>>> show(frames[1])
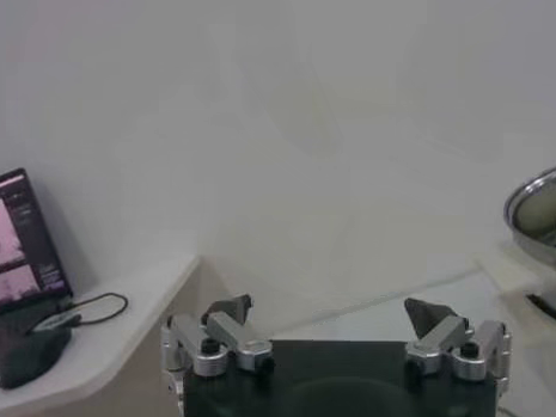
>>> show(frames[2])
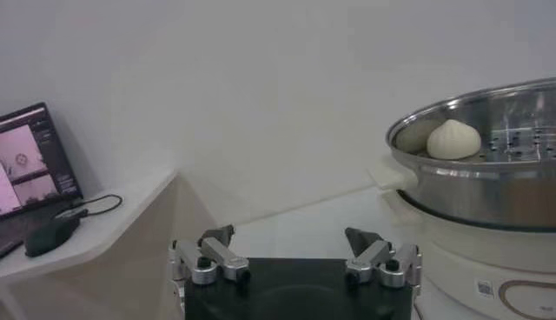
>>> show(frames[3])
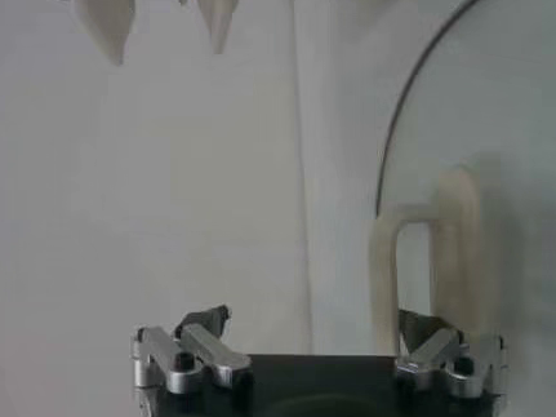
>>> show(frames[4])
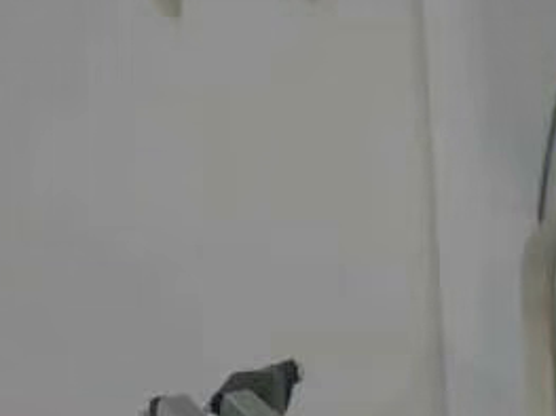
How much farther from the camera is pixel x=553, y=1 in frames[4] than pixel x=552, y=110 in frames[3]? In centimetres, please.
16.4cm
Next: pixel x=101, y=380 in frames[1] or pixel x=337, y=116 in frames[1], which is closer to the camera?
Pixel x=101, y=380 in frames[1]
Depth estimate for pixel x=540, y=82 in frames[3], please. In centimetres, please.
17.7cm
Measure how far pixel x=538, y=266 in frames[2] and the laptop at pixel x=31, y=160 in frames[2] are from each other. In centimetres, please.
100.1cm
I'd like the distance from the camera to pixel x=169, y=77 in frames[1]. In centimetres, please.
69.4cm
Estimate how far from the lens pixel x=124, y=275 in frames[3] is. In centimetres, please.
55.4cm
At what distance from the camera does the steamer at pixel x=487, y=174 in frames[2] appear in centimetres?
27.5cm
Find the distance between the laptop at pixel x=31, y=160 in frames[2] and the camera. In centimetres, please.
71.9cm
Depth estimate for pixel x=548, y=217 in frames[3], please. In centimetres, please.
17.9cm
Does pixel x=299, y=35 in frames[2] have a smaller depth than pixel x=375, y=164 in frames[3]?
No
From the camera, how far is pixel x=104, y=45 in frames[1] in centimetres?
69.5cm
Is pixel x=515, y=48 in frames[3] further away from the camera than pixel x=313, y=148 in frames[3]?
No
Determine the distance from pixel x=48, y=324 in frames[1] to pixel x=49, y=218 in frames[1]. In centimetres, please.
22.8cm
